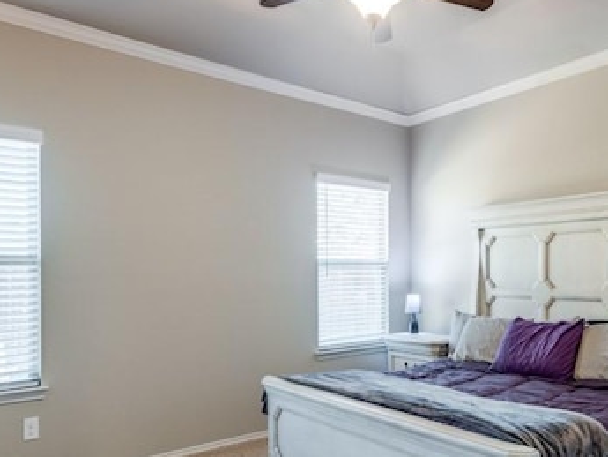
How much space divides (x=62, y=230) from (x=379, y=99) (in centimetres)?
285

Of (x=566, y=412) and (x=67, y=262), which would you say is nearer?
(x=566, y=412)

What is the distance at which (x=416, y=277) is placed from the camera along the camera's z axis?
5316 millimetres

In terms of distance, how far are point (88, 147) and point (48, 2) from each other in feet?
2.81

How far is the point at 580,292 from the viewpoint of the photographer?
12.1 feet

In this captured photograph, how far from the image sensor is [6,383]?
11.9 ft

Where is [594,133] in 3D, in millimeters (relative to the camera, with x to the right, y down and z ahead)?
(2141, -710, 3825)

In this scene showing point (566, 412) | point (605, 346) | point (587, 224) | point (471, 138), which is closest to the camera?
point (566, 412)

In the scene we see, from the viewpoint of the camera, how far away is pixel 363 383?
2.99m

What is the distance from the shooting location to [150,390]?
4035mm

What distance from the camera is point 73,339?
3.79 meters

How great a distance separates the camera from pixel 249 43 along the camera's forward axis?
429 cm

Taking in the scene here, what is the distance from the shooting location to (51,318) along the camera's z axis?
3.74 meters

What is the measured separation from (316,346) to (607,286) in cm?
241

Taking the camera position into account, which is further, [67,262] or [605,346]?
[67,262]

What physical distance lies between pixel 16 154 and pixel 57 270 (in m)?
0.73

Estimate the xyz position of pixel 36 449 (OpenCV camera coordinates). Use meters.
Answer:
(-1.58, 1.34, 3.64)

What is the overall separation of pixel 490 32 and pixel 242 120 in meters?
2.02

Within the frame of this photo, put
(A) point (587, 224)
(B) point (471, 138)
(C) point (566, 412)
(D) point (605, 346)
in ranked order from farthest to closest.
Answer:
(B) point (471, 138) > (A) point (587, 224) > (D) point (605, 346) > (C) point (566, 412)

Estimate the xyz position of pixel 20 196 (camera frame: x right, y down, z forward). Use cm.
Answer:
(-166, -18, 373)

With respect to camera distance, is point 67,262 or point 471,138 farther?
point 471,138

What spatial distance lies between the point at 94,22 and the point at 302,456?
118 inches

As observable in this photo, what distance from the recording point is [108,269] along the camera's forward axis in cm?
394
